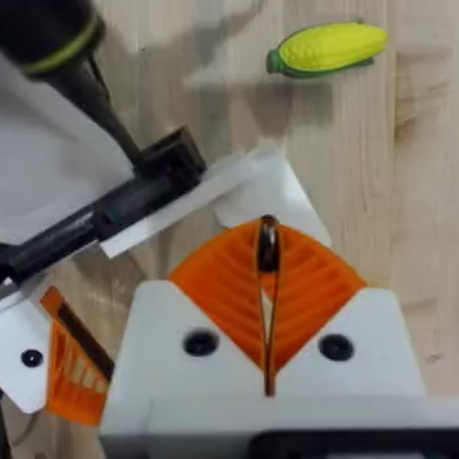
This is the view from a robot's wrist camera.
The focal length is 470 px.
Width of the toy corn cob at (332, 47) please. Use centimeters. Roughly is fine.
3
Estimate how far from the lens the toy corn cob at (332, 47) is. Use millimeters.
341
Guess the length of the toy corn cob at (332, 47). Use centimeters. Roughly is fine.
9
